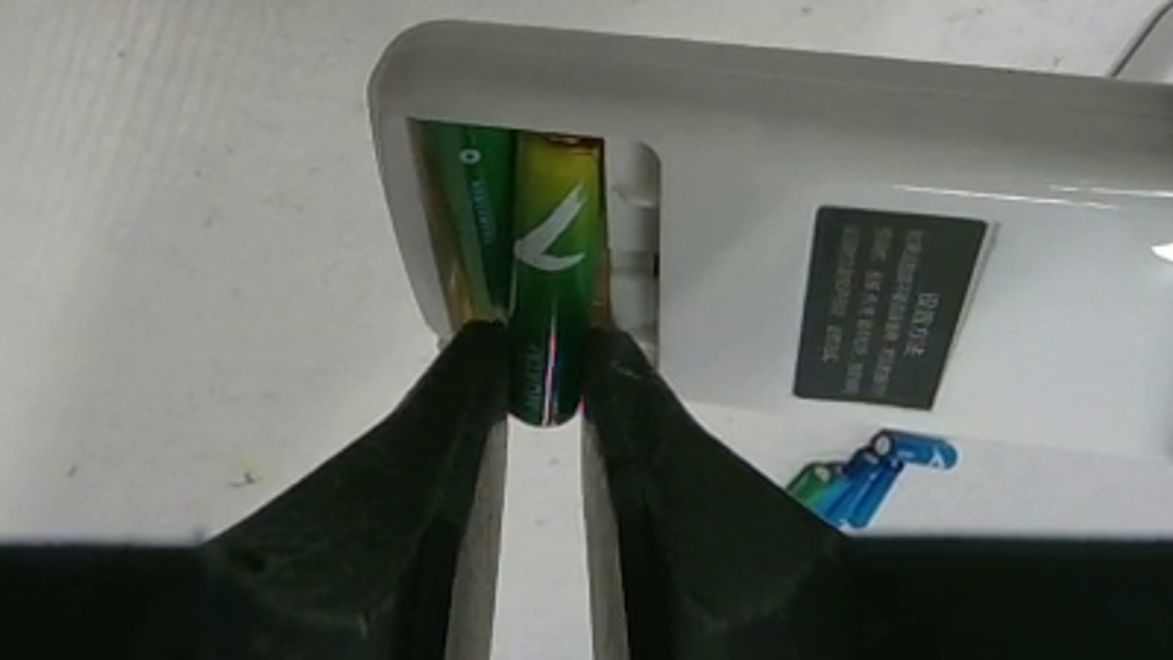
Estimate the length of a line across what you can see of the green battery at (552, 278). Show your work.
True span ≈ 1.0 cm
Edge pixels: (510, 277), (601, 281)
Span in pixels = √((601 - 510)² + (281 - 277)²) = 91 px
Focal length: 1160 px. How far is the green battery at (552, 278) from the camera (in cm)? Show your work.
Distance = focal length × true span / span in pixels = 1160 × 1.0 / 91 = 12.7 cm
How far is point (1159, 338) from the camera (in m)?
0.119
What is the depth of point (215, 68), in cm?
24.2
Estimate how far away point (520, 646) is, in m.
0.482
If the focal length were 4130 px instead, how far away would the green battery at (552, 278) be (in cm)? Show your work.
Distance = focal length × true span / span in pixels = 4130 × 1.0 / 91 = 45.4 cm
